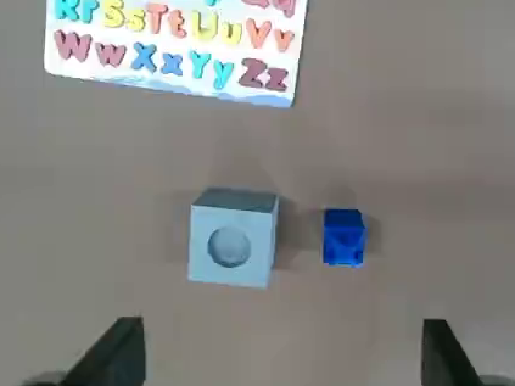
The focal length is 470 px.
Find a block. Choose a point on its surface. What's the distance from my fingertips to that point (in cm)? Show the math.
Where the fingertips would meet: at (286, 325), depth: about 15.6 cm
Block: at (231, 221), depth: about 52.5 cm
Ahead = object depth - fingertip depth = 52.5 - 15.6 = 36.9 cm
Right of the fingertips: about -8.0 cm
Down from the fingertips: about 0.3 cm
Straight-line distance = sqrt(ahead^2 + right^2 + down^2) = sqrt(36.9^2 + (-8.0)^2 + 0.3^2) = 37.8 cm
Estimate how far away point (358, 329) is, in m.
0.633
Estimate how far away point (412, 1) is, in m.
0.540
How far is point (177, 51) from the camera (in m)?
0.556
